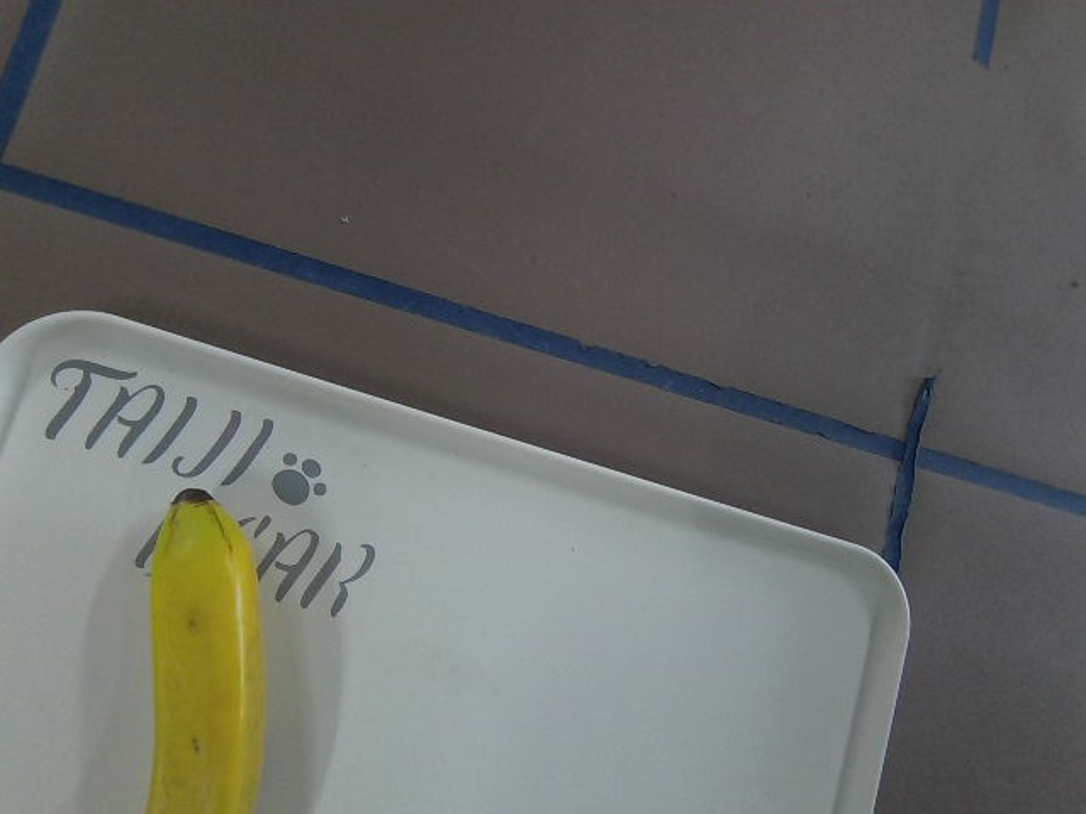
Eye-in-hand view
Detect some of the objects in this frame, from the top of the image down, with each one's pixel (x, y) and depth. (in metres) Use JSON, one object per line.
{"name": "white tray", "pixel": [459, 618], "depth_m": 0.312}
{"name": "yellow banana", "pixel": [207, 640], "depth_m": 0.257}

